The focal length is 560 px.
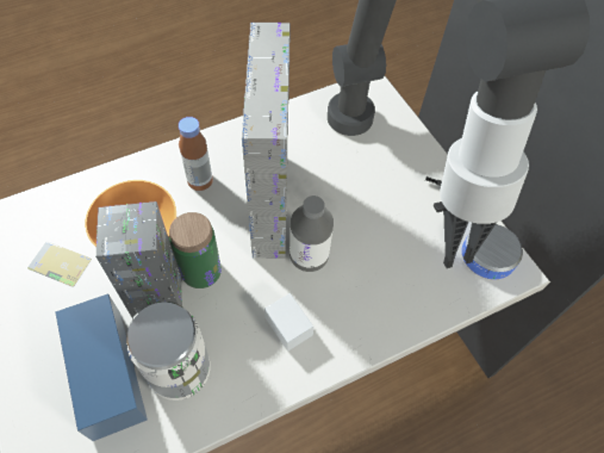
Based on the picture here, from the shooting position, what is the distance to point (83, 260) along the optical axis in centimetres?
86.4

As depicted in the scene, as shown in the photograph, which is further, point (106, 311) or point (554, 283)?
point (554, 283)

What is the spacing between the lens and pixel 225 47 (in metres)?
2.171

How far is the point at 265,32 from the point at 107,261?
35.5 centimetres

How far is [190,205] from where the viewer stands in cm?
92.4

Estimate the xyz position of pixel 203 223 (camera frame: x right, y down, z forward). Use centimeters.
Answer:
(-13.6, -0.4, 75.6)

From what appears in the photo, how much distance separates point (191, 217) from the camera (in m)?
0.761

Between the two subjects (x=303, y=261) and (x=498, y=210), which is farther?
(x=303, y=261)

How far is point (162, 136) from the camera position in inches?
75.84

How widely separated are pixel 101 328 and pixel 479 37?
577 mm

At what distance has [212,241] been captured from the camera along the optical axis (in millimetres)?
764

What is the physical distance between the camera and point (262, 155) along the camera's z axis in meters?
0.654

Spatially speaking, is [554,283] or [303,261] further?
[554,283]

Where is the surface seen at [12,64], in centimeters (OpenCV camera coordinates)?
(-112.2, -62.5, 208.7)

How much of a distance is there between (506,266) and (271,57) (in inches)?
18.28

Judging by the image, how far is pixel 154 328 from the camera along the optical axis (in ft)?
2.166

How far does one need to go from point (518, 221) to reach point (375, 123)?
1.210 feet
